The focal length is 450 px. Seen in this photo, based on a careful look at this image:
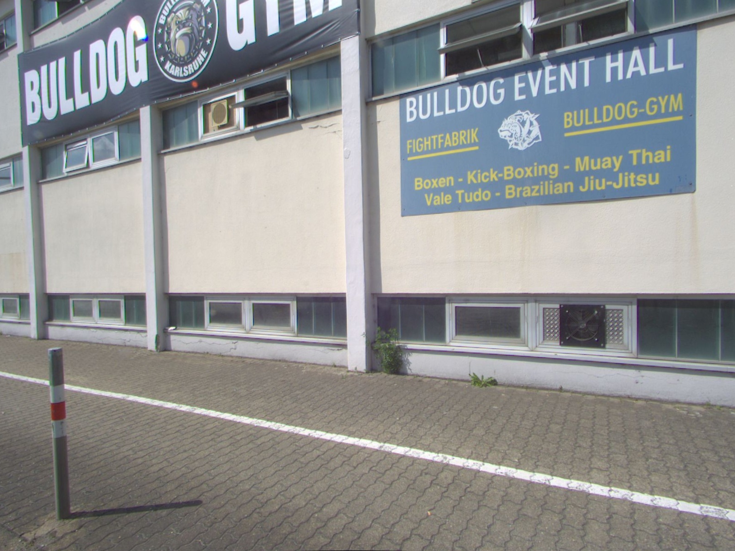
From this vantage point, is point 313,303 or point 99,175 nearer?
point 313,303

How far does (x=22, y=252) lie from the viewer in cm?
1062

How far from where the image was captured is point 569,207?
191 inches

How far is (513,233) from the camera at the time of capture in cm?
516

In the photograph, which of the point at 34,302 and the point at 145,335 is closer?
the point at 145,335

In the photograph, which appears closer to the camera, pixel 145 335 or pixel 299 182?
pixel 299 182

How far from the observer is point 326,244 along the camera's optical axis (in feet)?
20.9

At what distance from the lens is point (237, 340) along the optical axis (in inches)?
284

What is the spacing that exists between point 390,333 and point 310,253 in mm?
1712

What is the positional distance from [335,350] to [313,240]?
1.53m

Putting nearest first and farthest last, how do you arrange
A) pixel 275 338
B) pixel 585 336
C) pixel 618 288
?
pixel 618 288, pixel 585 336, pixel 275 338

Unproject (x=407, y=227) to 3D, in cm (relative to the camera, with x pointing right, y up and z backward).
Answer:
(50, 58, -574)

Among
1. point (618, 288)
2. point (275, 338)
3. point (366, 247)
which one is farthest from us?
point (275, 338)

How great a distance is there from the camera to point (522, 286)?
509cm

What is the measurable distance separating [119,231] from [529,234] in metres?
7.58

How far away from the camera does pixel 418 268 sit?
569 centimetres

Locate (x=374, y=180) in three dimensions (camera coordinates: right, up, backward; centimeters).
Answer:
(9, 120, -593)

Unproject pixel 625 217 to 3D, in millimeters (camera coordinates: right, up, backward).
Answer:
(2581, 557, -4622)

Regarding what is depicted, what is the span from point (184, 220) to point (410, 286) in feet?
14.4

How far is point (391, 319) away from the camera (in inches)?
233

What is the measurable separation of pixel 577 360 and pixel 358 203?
3117 millimetres

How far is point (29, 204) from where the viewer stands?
10072 millimetres

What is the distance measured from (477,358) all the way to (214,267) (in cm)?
451
